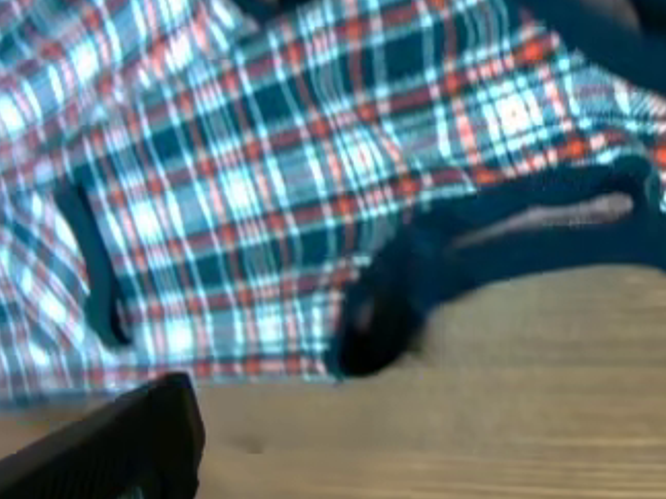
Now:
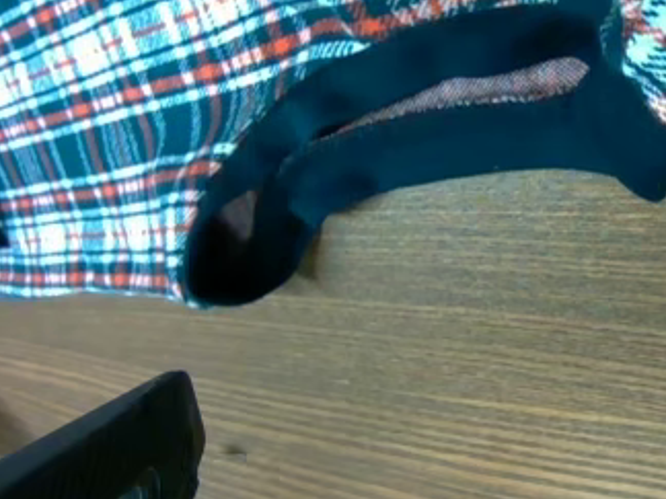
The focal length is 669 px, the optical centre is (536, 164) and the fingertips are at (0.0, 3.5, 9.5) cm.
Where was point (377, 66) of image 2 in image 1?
[485, 202]
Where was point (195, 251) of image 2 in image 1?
[337, 337]
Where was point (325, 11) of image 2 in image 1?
[448, 166]
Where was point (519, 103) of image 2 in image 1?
[586, 225]
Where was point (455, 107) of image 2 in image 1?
[540, 228]
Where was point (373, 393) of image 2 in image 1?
[463, 443]
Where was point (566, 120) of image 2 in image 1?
[620, 235]
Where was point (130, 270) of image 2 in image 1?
[262, 359]
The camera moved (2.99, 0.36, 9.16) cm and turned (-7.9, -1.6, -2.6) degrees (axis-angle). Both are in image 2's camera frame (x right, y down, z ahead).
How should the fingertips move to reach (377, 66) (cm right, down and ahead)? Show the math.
Same point in image 1: (485, 202)
Lens distortion: small
With the camera's turn undone = (485, 202) rotated by (7.9, 1.6, 2.6) degrees = (504, 108)
Disparity in x = 504 − 377 = 127 px
Pixels from centre = 504 − 536 = -32 px
Depth = (focal length × move right − pixels from centre × move ahead) / disparity = (669 × 2.99 − (-32) × 9.16) / 127 = (2000.31 − (-293.12)) / 127 = 2293.43 / 127 = 18.1 cm
Right of the camera = (x − centre x) × depth / focal length = (377 − 536) × 18.1 / 669 = -4.3 cm
Down from the camera = (y − centre y) × depth / focal length = (66 − 164) × 18.1 / 669 = -2.7 cm
From the fingertips = (right, down, depth) − fingertips = (-4.3, -2.7, 18.1) − (0.0, 3.5, 9.5) = (-4.3, -6.2, 8.6) cm
Between the fingers? no
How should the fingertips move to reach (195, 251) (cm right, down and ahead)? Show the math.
Same point in image 1: (337, 337)
Lens distortion: small
With the camera's turn undone = (337, 337) rotated by (7.9, 1.6, 2.6) degrees = (356, 232)
Disparity in x = 356 − 195 = 161 px
Pixels from centre = 356 − 536 = -180 px
Depth = (focal length × move right − pixels from centre × move ahead) / disparity = (669 × 2.99 − (-180) × 9.16) / 161 = (2000.31 − (-1648.8)) / 161 = 3649.11 / 161 = 22.7 cm
Right of the camera = (x − centre x) × depth / focal length = (195 − 536) × 22.7 / 669 = -11.6 cm
Down from the camera = (y − centre y) × depth / focal length = (251 − 164) × 22.7 / 669 = 3.0 cm
From the fingertips = (right, down, depth) − fingertips = (-11.6, 3.0, 22.7) − (0.0, 3.5, 9.5) = (-11.6, -0.5, 13.2) cm
Between the fingers? no
